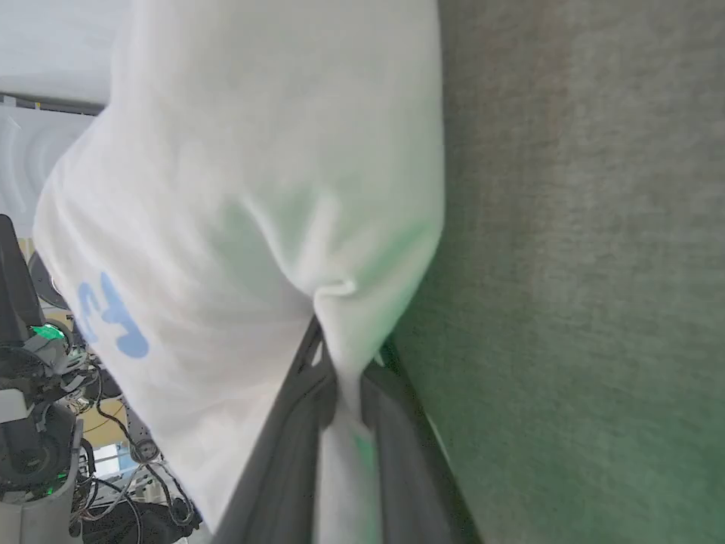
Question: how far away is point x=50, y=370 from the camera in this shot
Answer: 24.9cm

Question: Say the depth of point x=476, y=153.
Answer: 8.3cm

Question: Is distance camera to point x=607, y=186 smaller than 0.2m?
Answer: Yep

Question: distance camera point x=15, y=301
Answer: 22.8cm

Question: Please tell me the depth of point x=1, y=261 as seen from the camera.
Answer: 22.4cm

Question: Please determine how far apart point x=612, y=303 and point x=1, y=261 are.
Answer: 31.9cm

